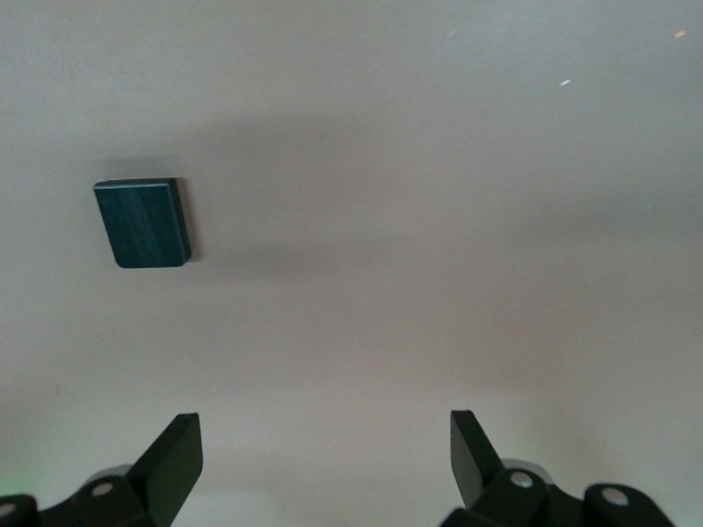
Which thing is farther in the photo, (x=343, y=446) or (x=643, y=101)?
(x=343, y=446)

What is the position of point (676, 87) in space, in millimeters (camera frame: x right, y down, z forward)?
(254, -141, 333)

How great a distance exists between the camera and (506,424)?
483 millimetres

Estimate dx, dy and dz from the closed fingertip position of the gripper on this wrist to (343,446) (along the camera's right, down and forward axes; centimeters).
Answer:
(-0.2, 15.9, 34.8)

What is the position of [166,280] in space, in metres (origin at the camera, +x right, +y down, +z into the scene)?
(-0.190, 0.016, 0.430)

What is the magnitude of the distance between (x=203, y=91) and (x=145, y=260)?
169mm

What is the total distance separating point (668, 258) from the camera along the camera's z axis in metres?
0.391

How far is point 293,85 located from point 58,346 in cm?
39.0

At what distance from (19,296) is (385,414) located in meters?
0.417

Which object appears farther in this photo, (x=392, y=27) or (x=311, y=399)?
(x=311, y=399)

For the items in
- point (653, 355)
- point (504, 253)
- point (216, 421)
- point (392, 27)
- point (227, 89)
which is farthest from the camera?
point (216, 421)

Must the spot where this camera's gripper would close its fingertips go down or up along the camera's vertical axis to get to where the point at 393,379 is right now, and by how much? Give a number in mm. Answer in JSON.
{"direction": "down", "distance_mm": 65}

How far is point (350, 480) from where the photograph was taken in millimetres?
536

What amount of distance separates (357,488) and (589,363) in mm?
319

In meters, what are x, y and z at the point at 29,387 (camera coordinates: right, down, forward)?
(-0.386, 0.145, 0.500)

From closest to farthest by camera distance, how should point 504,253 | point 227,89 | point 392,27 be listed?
point 392,27, point 227,89, point 504,253

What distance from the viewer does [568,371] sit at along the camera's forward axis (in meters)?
0.449

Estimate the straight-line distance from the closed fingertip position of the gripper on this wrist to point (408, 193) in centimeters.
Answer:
25.6

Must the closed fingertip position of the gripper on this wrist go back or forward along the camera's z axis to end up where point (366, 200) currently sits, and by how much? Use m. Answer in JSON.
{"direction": "forward", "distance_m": 0.221}

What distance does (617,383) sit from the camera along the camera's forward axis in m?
0.452

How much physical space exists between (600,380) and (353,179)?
0.340m

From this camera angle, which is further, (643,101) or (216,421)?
(216,421)

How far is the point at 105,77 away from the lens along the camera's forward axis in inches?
13.87

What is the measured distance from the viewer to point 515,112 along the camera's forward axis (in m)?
0.347

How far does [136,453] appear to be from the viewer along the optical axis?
1.760 ft

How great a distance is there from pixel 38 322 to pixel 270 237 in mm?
285

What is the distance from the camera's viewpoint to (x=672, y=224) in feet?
1.239
